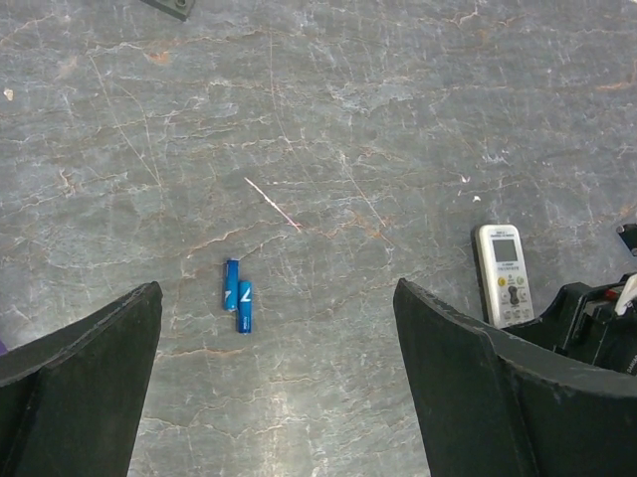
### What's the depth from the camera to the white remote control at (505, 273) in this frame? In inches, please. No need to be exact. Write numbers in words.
Eighteen inches.

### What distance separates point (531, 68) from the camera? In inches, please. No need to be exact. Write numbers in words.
Twenty-two inches.

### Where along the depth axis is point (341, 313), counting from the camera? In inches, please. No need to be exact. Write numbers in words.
Fifteen inches.

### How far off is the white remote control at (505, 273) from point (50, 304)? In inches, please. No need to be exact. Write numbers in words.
Sixteen inches.

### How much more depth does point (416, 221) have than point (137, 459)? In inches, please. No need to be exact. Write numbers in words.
Five inches.

